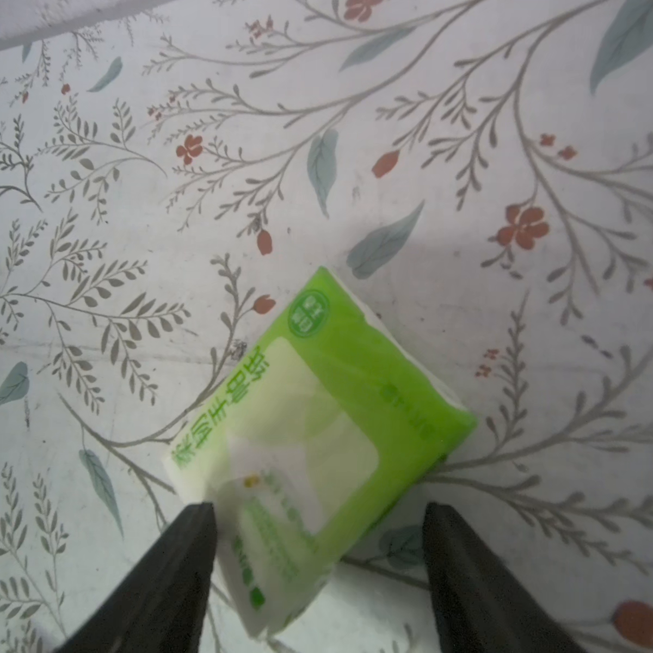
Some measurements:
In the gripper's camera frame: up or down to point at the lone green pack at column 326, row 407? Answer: up
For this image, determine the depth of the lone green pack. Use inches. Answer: around 3.4 inches
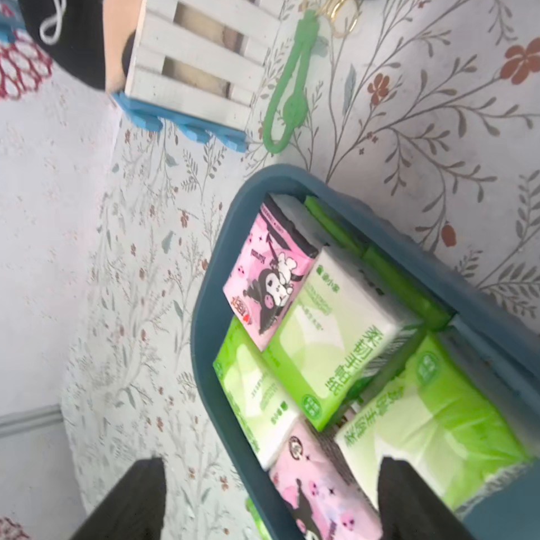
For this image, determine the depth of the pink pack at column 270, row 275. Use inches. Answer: around 8.2 inches
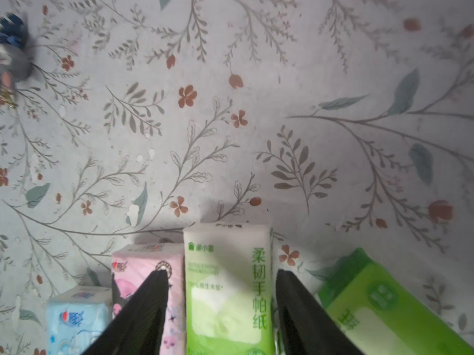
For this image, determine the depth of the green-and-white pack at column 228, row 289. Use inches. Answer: around 4.6 inches
